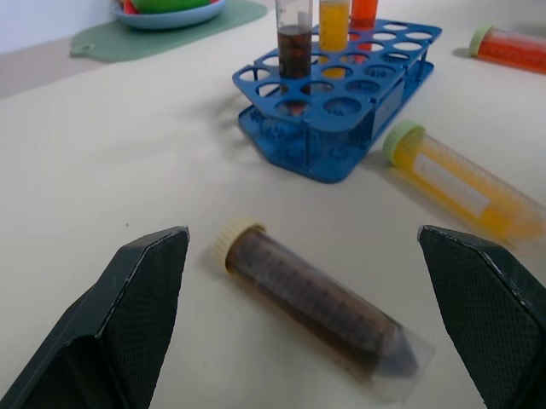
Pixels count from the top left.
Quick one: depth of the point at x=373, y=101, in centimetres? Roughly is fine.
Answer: ~25 cm
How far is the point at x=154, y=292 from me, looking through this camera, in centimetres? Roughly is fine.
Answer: ~8 cm
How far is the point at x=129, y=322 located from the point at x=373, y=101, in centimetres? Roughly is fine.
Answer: ~23 cm
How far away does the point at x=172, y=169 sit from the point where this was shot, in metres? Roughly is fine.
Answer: ~0.27 m
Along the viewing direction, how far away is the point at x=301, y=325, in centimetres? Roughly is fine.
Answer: ~16 cm
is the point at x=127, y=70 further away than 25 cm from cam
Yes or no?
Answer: Yes
